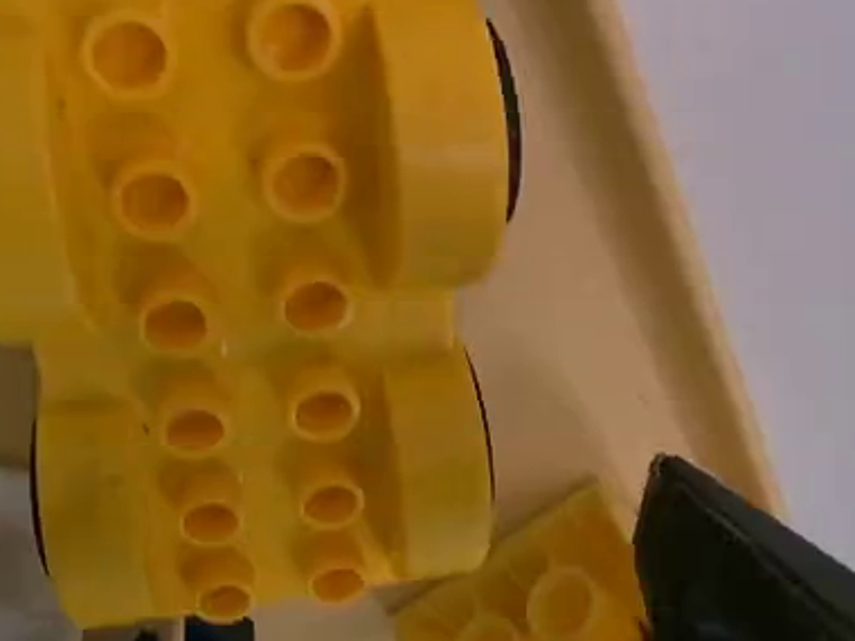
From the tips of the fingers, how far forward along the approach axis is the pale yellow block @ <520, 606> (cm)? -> Approx. 3.1 centimetres.
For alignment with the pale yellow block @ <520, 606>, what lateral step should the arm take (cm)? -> Right by 3.7 centimetres.
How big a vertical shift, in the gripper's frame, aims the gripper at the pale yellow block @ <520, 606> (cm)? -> Down by 5.4 centimetres.
